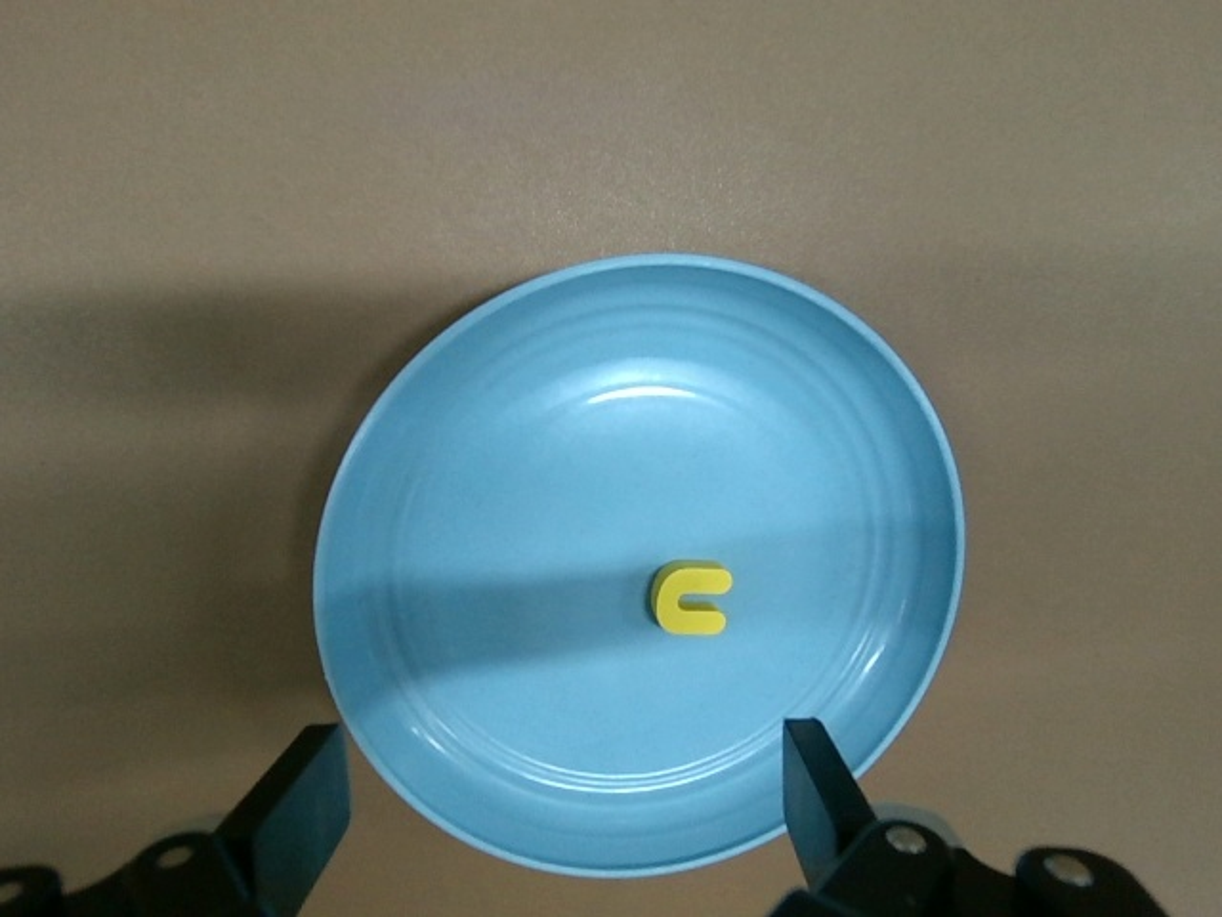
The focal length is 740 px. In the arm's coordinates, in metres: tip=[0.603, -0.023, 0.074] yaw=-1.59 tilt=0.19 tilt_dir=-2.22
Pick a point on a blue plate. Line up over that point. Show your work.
Blue plate: pixel (480, 480)
Going straight down, the gripper lands at: (542, 600)
Error right in the image ≈ -0.018 m
Error up in the image ≈ 0.041 m
Image right, in the arm's axes = (cos(yaw), sin(yaw)) = (cos(-1.59), sin(-1.59)) = (-0.019, -1.000)
Image up, in the arm's axes = (-sin(yaw), cos(yaw)) = (1.000, -0.019)
Move = error right * image right + error up * image up = -0.018 * (-0.019, -1.000) + 0.041 * (1.000, -0.019) = (0.041, 0.017) m
Target = tip + move = (0.603, -0.023) + (0.041, 0.017) = (0.644, -0.006) m
Length of the move = sqrt(0.041^2 + 0.017^2) = 0.044 m
Lined up before the move (within 0.02 m)? 0.044 >= 0.02, so no
